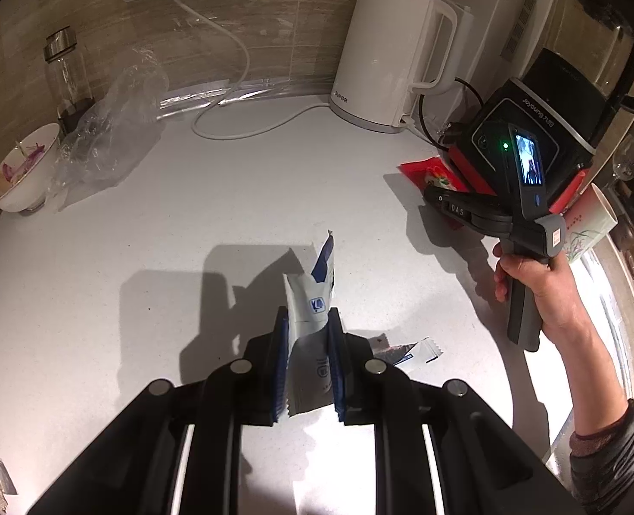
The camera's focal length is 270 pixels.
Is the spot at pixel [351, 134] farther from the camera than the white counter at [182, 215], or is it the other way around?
the spot at pixel [351, 134]

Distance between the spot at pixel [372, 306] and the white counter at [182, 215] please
20.9 cm

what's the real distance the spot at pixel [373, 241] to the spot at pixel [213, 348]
18.3 cm

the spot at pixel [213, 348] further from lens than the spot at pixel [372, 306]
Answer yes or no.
no

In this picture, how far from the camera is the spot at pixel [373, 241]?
26.9 cm

